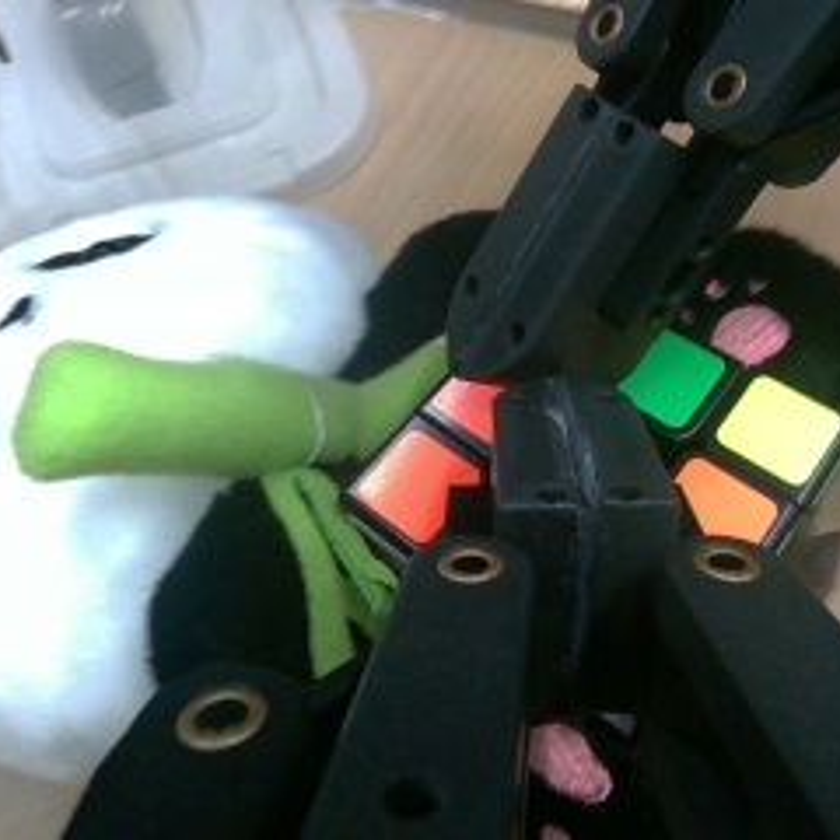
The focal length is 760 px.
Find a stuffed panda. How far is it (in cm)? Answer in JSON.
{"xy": [43, 558], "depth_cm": 13.1}
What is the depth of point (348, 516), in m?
0.100
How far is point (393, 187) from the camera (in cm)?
29.5
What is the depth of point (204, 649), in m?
0.129
